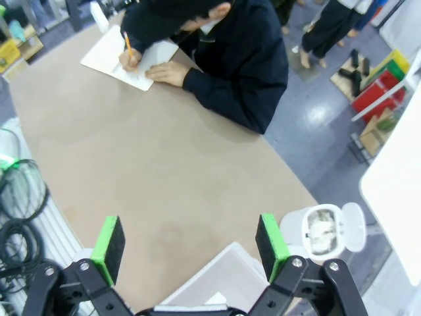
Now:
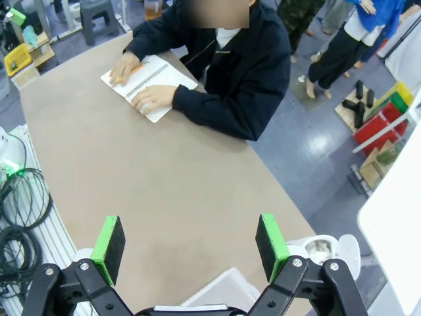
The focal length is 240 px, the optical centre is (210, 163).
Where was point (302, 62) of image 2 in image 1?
[295, 32]
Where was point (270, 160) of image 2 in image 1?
[268, 132]
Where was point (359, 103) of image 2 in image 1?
[355, 72]
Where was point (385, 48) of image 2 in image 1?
[379, 16]
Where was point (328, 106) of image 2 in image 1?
[324, 75]
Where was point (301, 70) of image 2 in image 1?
[294, 40]
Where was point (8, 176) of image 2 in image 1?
[4, 170]
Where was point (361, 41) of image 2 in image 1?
[353, 9]
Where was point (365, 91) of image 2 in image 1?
[360, 59]
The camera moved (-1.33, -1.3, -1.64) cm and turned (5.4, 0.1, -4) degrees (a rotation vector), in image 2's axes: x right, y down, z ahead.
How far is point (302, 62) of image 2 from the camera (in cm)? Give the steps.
In image 1: (295, 32)
Lens distortion: too large to triangulate
Depth by eye ≈ 226.4 cm
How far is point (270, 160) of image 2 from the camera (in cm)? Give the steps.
In image 1: (268, 132)
Lens distortion: small
Corrected for the turn = (268, 132) rotated by (-5.4, -0.1, 4) degrees = (268, 159)
Disparity in x = 268 − 270 = -2 px, too small to triangulate
Depth by eye ≈ 177.5 cm
